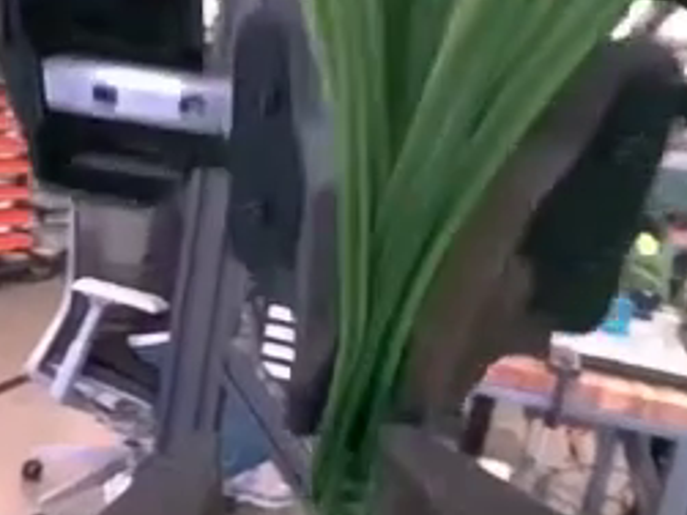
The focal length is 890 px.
which nearer the spot at <58, 130> or the green stems at pixel <381, 250>	green stems at pixel <381, 250>
the spot at <466, 330> depth (millimeters)	126
camera range to the spot at <390, 272> (millimeters)	110
sensor-to-spot at <600, 89> distance (millimeters)	140
sensor-to-spot at <365, 436> distance (millimeters)	116
distance camera to the spot at <212, 343> (millimeters)	558
